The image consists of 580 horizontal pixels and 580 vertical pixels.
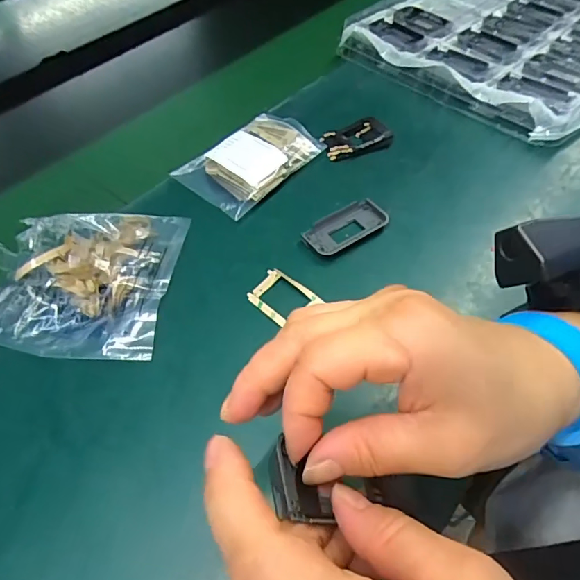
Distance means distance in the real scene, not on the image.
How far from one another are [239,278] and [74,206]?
8.01 inches

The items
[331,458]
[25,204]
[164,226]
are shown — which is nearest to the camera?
[331,458]

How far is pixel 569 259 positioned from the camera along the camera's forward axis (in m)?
0.208

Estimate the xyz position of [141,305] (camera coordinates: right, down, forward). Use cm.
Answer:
(-11.1, 1.2, 33.8)

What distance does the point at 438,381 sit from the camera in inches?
6.50

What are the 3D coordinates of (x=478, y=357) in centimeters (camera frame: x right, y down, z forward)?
(6.9, 2.5, 16.6)

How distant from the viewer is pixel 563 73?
50.1 centimetres

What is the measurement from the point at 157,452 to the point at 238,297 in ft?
0.423

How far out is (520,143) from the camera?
0.474m

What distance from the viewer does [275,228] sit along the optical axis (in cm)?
39.8

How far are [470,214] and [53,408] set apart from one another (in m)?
0.378

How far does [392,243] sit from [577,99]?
0.915ft

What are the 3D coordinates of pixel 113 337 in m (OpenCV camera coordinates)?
(-0.125, 0.034, 0.321)

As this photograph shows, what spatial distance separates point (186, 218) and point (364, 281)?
0.171 meters

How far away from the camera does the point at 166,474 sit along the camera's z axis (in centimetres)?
28.4

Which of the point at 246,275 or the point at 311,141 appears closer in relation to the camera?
the point at 246,275

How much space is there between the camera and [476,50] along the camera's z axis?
53.8 cm

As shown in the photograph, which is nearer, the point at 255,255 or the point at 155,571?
the point at 155,571

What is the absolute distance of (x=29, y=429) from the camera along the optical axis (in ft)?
0.978

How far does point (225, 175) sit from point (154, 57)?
33.0 centimetres

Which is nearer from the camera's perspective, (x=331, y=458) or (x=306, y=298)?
(x=331, y=458)

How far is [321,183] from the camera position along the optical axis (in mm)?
436

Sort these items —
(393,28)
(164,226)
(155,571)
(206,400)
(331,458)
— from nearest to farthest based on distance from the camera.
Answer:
1. (331,458)
2. (155,571)
3. (206,400)
4. (164,226)
5. (393,28)
